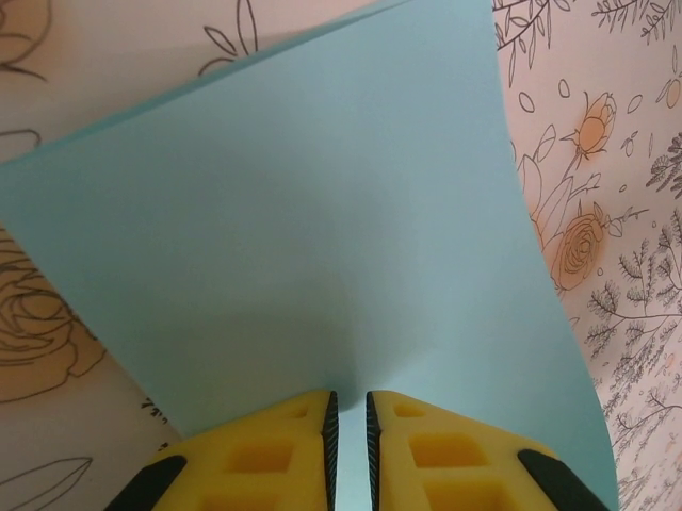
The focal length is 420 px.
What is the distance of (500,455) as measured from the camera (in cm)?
6.2

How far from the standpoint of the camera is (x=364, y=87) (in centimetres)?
7.7

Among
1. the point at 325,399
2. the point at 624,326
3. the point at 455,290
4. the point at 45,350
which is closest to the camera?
the point at 45,350

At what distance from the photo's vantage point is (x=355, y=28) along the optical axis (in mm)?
73

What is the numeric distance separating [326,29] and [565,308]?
12.1cm

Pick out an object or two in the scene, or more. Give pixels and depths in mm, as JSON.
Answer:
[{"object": "floral tabletop", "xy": [629, 213], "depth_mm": 149}]

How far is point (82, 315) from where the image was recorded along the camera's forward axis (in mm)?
62

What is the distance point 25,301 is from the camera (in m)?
0.058

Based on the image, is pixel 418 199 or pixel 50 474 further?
pixel 418 199

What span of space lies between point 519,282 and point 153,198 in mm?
96

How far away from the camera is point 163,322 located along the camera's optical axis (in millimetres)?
69

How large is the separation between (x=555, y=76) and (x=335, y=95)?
0.067 meters

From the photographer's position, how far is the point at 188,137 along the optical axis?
2.49 inches

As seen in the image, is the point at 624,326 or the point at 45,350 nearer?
the point at 45,350

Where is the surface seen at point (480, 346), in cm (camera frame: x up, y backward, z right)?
(-2.5, -11.3, 3.7)

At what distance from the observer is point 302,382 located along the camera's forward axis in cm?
8.7

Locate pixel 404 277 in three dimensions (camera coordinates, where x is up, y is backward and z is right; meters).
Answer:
(-0.005, -0.094, 0.013)

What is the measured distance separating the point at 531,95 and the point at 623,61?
0.141 ft
